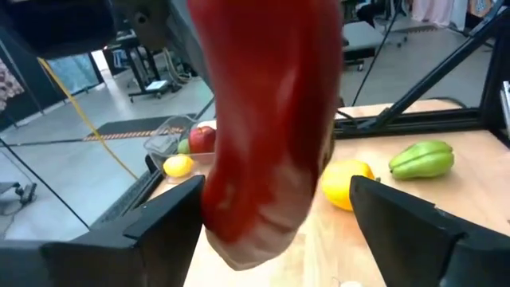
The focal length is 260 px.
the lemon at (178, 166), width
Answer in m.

0.050 m

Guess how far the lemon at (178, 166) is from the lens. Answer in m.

0.581 m

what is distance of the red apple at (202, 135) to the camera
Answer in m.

0.607 m

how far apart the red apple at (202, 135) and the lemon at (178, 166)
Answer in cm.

9.1 cm

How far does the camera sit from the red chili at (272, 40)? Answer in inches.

2.2 in

